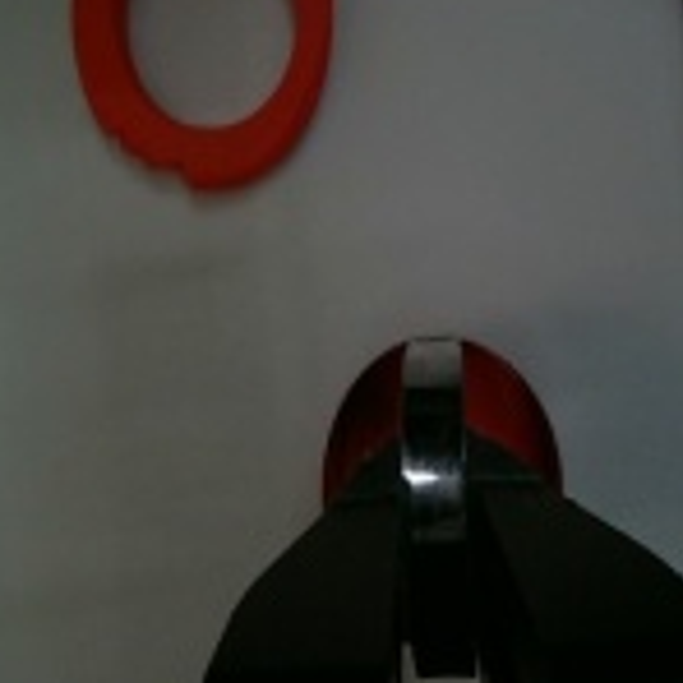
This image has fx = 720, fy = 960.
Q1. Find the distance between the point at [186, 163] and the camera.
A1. 8.3 inches

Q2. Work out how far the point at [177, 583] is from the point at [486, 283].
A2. 4.4 inches

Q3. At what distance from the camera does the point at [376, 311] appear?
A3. 8.2 inches

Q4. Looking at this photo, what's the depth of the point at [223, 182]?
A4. 8.3 inches

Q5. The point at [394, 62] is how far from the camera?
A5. 8.3 inches

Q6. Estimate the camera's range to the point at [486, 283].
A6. 8.0 inches

